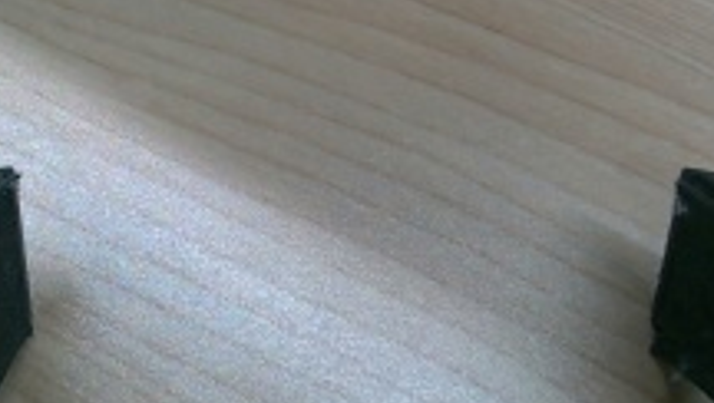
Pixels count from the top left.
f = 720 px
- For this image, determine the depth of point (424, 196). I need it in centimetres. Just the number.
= 10.9
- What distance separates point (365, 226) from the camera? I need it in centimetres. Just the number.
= 10.6
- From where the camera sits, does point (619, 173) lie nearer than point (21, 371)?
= no
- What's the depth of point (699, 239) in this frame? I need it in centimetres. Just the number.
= 8.4
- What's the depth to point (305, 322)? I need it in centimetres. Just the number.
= 9.9
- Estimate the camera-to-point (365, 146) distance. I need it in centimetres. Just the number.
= 11.1
